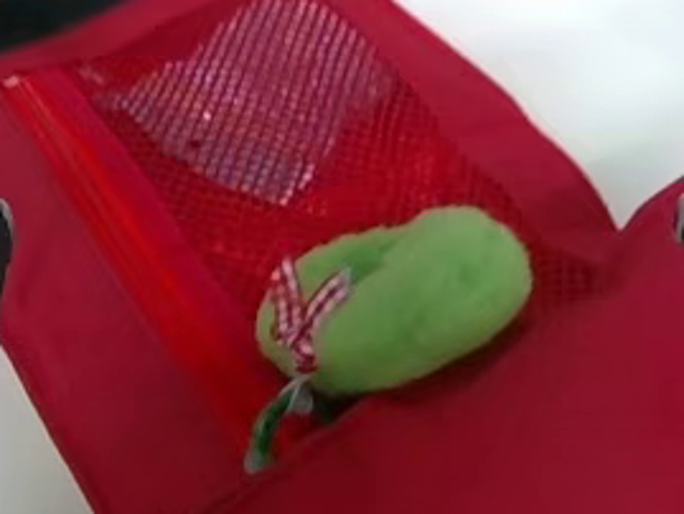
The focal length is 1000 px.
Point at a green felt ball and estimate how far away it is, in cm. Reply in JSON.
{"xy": [443, 278], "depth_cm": 20.3}
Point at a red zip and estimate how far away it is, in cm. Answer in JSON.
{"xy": [194, 337], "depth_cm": 24.8}
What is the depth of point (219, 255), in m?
0.266
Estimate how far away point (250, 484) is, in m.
0.200
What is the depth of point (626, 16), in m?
0.377
